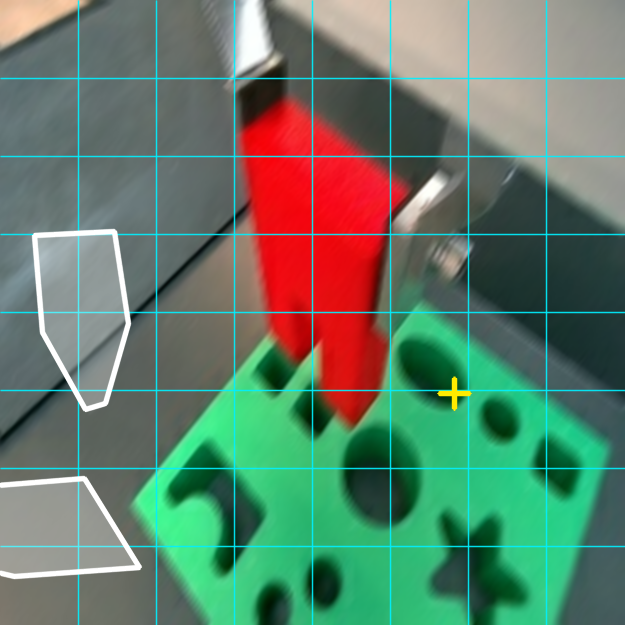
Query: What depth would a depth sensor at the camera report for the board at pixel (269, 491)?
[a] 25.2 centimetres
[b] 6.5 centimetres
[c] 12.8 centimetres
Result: a
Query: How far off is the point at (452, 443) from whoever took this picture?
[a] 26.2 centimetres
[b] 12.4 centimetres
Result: a
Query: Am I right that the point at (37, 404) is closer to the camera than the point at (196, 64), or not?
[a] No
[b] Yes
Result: b
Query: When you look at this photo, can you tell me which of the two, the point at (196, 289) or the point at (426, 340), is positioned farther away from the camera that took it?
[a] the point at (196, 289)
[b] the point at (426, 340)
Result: a
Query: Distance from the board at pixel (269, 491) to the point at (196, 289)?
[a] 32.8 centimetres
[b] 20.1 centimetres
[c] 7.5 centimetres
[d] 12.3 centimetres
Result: b
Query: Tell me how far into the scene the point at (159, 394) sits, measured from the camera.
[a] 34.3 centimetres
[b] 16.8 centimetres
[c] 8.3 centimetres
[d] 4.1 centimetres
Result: a
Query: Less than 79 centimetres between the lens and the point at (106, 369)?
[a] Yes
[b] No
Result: a
